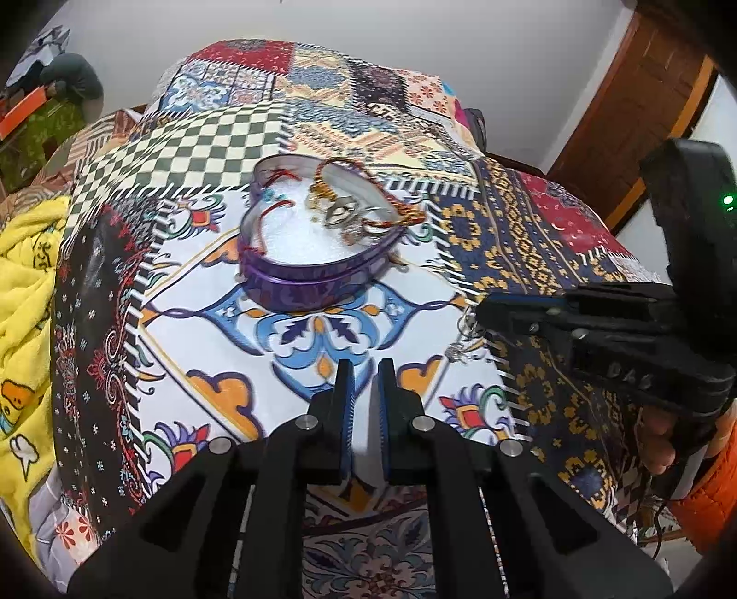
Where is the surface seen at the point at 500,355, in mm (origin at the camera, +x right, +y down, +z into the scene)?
(81, 36, 159)

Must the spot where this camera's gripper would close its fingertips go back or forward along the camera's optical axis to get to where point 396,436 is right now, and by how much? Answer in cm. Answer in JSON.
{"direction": "back", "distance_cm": 5.4}

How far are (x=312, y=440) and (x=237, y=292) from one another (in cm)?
9.4

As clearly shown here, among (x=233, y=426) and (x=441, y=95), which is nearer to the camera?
(x=233, y=426)

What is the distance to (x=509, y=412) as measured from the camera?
0.14 metres

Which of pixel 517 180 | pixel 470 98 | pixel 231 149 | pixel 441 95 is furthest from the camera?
pixel 470 98

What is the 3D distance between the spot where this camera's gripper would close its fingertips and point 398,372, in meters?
0.02

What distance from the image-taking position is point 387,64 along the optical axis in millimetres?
1073

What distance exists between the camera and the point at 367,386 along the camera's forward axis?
0.13 m

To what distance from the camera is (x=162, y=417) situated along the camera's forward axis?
0.09 meters

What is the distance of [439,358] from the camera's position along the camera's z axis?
0.489 ft

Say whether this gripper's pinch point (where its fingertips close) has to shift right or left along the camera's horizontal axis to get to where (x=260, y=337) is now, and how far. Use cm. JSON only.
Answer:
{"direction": "left", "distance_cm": 5.0}

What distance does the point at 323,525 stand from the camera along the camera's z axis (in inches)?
3.18

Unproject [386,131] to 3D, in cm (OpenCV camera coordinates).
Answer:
(1.6, -16.1, 24.0)

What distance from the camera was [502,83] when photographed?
1193 mm

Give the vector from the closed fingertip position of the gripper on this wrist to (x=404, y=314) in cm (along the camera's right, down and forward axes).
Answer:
(2.0, -2.5, 2.9)

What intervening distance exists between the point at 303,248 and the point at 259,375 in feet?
0.21

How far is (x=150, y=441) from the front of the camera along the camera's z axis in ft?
0.28

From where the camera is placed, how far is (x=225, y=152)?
186 mm

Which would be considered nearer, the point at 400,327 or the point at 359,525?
the point at 359,525

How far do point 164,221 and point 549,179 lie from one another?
236.0 centimetres

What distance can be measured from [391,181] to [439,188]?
0.139ft

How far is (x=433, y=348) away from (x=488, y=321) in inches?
1.38

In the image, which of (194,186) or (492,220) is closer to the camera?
(194,186)

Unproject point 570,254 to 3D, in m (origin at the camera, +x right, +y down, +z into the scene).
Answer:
(0.201, -0.043, 0.228)

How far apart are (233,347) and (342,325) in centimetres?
5.5

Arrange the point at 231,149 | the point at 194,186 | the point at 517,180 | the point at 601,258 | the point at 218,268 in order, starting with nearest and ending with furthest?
1. the point at 218,268
2. the point at 194,186
3. the point at 231,149
4. the point at 601,258
5. the point at 517,180
